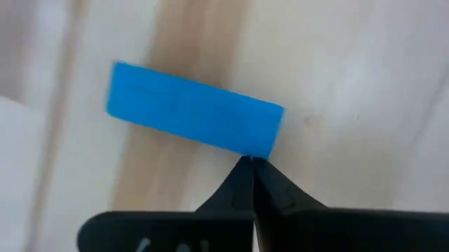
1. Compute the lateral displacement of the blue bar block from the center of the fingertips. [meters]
left 0.020
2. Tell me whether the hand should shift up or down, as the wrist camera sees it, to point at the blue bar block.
up
